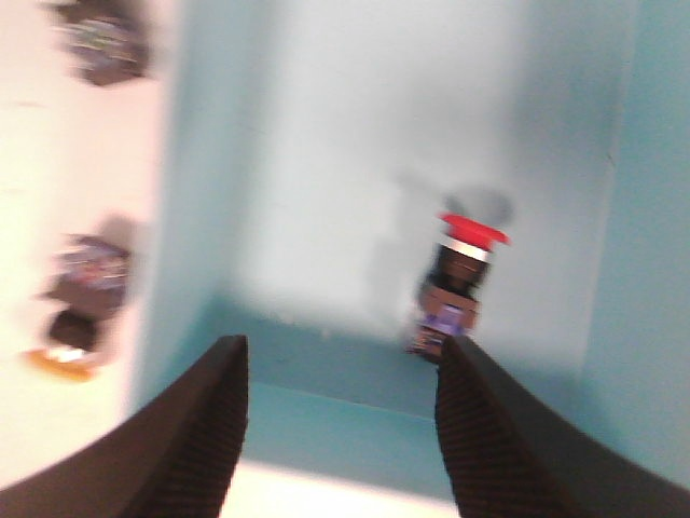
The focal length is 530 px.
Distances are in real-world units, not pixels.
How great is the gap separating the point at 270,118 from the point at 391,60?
0.259ft

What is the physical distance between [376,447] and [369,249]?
110mm

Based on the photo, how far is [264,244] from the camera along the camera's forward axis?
1.025ft

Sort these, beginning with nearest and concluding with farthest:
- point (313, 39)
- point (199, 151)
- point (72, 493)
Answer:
point (72, 493)
point (199, 151)
point (313, 39)

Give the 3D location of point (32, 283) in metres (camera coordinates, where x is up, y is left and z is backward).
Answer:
(-0.022, 0.180, -0.313)

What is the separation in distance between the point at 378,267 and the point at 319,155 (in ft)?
0.24

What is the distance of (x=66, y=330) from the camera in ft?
0.93

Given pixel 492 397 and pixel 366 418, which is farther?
pixel 366 418

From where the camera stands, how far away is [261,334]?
0.31 metres

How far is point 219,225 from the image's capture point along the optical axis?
0.936 feet

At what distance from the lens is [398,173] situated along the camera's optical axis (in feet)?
1.03

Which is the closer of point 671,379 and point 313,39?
point 671,379

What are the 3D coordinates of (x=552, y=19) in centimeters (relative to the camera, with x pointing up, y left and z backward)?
(13.3, -12.4, -31.4)

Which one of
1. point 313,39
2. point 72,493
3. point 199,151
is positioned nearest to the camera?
point 72,493

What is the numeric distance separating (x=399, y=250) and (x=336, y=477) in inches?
5.34

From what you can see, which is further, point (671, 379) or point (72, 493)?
point (671, 379)

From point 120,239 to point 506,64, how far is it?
0.25m

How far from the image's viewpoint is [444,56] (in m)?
0.31

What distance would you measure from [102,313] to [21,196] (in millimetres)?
93

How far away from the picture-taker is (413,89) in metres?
0.31

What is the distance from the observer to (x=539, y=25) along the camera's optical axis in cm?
31.4

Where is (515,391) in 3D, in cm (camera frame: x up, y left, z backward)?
(-2.4, -3.0, -9.0)

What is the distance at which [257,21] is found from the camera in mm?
294
